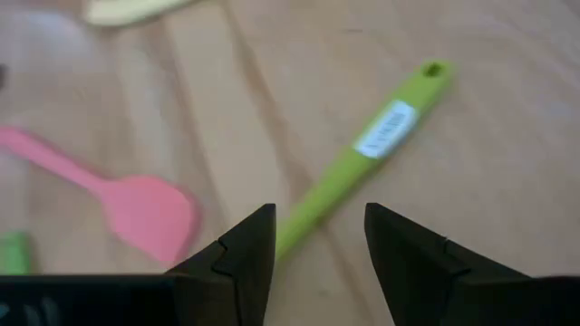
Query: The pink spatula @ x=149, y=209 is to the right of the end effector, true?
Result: no
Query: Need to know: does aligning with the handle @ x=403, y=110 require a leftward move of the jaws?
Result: no
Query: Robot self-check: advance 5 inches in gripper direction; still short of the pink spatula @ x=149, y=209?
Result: no
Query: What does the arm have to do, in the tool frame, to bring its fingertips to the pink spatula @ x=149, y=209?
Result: 9.2 centimetres left; 2.7 centimetres down; 5.2 centimetres forward.
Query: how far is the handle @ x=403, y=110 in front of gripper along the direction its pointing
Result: 3.2 centimetres forward.
